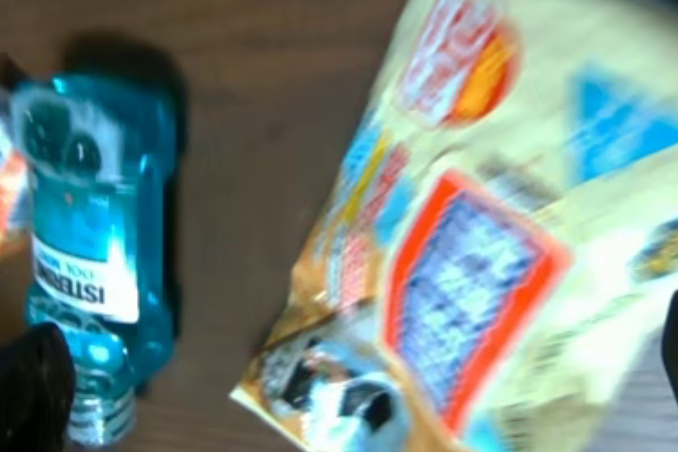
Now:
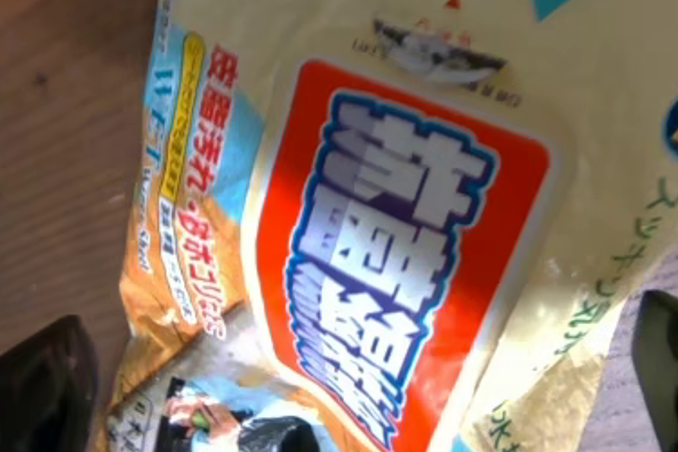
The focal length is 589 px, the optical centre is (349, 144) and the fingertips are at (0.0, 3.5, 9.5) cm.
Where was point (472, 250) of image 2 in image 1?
[519, 300]
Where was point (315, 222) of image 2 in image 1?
[434, 260]
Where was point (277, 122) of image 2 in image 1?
[420, 198]
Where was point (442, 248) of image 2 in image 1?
[502, 294]
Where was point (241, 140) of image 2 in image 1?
[397, 202]
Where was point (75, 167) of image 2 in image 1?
[283, 185]
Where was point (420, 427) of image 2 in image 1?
[468, 400]
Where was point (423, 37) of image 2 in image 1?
[510, 176]
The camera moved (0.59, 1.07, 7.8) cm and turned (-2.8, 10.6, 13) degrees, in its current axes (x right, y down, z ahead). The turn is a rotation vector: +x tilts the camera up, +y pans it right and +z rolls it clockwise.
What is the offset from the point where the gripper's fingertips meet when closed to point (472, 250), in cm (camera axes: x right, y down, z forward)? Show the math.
Match in image 1: (519, 300)
Lens distortion: too large to triangulate
Estimated depth ≈ 9.1 cm
Right of the camera = (x - centre x) * depth / focal length = (472 - 349) * 9.1 / 589 = 1.9 cm
Down from the camera = (y - centre y) * depth / focal length = (250 - 144) * 9.1 / 589 = 1.6 cm
Offset = (right, down, depth) - fingertips = (1.9, 1.6, 9.1) - (0.0, 3.5, 9.5) = (1.9, -1.9, -0.4) cm
Between the fingers? no
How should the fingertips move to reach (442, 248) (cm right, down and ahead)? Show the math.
Match in image 1: (502, 294)
Lens distortion: small, but the shift is too small to rely on once the turn is undone
Estimated depth ≈ 9.3 cm
Right of the camera = (x - centre x) * depth / focal length = (442 - 349) * 9.3 / 589 = 1.5 cm
Down from the camera = (y - centre y) * depth / focal length = (248 - 144) * 9.3 / 589 = 1.6 cm
Offset = (right, down, depth) - fingertips = (1.5, 1.6, 9.3) - (0.0, 3.5, 9.5) = (1.5, -1.9, -0.2) cm
Between the fingers? maybe
